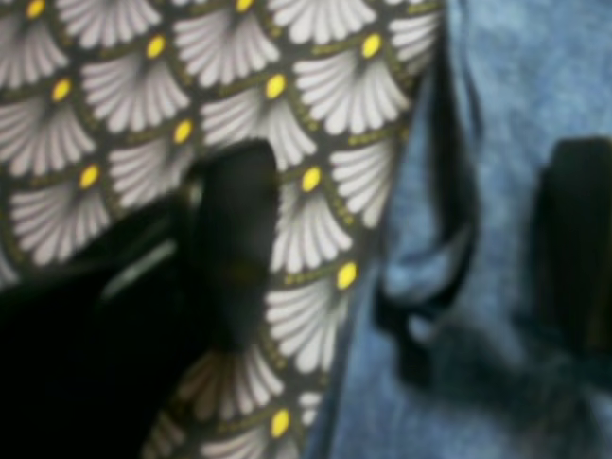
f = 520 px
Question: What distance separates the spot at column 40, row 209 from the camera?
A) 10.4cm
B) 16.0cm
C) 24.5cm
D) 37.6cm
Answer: B

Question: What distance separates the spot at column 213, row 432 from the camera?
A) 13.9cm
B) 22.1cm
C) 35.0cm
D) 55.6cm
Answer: A

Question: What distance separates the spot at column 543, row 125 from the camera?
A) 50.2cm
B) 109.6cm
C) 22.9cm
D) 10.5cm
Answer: D

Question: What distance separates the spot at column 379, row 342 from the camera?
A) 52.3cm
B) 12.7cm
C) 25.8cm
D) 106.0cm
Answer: B

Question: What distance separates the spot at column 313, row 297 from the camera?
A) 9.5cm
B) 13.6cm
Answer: B

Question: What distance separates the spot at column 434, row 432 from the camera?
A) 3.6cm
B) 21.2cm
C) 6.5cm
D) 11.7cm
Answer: D

